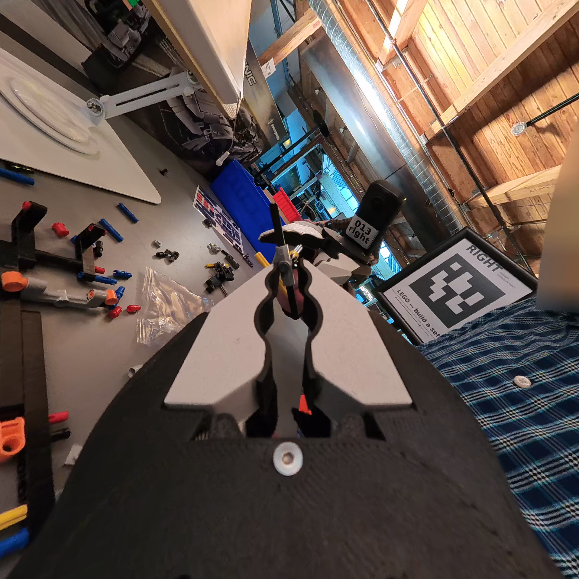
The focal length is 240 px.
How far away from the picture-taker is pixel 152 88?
11.74 inches

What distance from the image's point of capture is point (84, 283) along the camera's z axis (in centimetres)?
17.7

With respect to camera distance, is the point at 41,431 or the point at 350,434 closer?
the point at 350,434

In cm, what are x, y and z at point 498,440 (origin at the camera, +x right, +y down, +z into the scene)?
(16.1, 11.7, 18.8)

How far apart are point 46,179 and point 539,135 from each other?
160.51 inches

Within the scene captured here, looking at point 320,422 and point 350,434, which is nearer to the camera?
point 350,434

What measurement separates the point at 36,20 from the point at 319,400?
0.65 m

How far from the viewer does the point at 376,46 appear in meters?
3.57

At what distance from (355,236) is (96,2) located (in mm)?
3404

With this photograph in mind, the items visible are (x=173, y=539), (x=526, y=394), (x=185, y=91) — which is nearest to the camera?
(x=173, y=539)

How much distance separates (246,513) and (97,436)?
0.132 ft

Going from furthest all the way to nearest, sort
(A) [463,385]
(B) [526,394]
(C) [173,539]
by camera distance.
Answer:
1. (A) [463,385]
2. (B) [526,394]
3. (C) [173,539]

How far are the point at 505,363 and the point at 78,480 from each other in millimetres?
334

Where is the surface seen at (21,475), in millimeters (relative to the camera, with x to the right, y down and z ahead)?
(-110, 77, 100)

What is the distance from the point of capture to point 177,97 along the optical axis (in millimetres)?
463

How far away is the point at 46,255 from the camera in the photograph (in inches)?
6.13

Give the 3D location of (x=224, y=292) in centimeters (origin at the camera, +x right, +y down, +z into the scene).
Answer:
(-9.5, 0.4, 36.0)

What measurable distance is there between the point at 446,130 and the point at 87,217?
12.926ft

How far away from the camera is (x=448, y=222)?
3.72m

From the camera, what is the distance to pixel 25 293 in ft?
0.43

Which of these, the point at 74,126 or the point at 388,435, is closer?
the point at 388,435

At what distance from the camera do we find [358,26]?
11.781ft

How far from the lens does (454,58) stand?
2.94 metres
